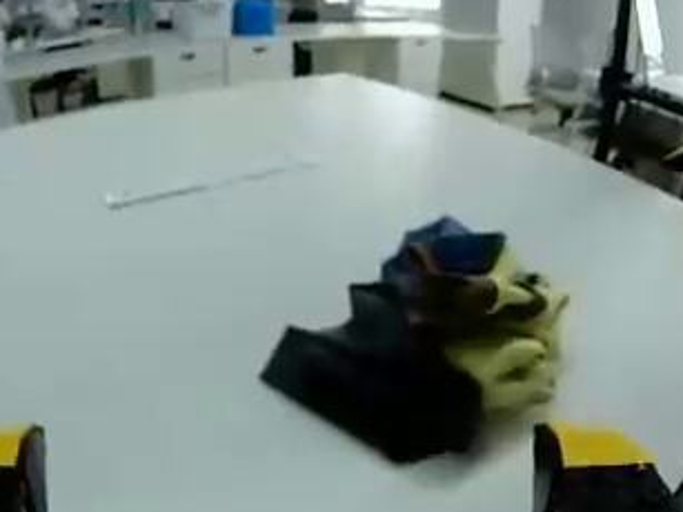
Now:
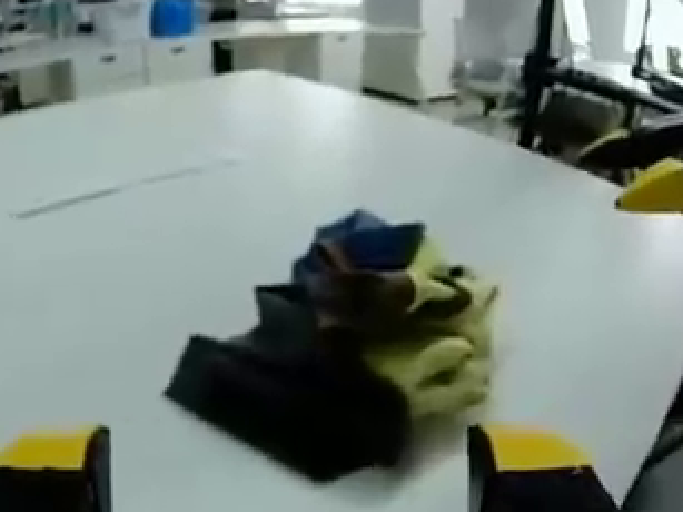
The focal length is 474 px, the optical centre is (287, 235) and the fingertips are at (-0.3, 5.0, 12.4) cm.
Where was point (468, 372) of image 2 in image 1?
[538, 372]
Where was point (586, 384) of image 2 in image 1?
[644, 390]
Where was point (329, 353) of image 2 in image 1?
[416, 347]
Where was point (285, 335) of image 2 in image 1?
[377, 329]
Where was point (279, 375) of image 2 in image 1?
[370, 366]
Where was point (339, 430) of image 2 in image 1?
[419, 418]
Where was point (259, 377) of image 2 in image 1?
[353, 368]
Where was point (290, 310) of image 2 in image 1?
[382, 307]
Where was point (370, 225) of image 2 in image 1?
[455, 232]
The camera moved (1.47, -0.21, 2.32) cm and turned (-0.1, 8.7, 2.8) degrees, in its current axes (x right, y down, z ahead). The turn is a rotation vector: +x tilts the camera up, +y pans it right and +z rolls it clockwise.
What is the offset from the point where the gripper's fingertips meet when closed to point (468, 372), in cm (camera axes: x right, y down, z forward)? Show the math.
Match in image 1: (538, 372)
Lens distortion: too large to triangulate
Depth by eye ~ 23.9 cm
Right of the camera ~ 10.0 cm
Down from the camera ~ 7.6 cm
Offset = (right, down, depth) - fingertips = (10.0, 7.6, 23.9) - (-0.3, 5.0, 12.4) = (10.3, 2.6, 11.5) cm
Between the fingers? no
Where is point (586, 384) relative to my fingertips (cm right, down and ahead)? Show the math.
Match in image 1: (644, 390)
Lens distortion: too large to triangulate
Depth by eye ~ 26.6 cm
Right of the camera ~ 20.6 cm
Down from the camera ~ 10.2 cm
Offset = (right, down, depth) - fingertips = (20.6, 10.2, 26.6) - (-0.3, 5.0, 12.4) = (20.9, 5.2, 14.2) cm
Between the fingers? no
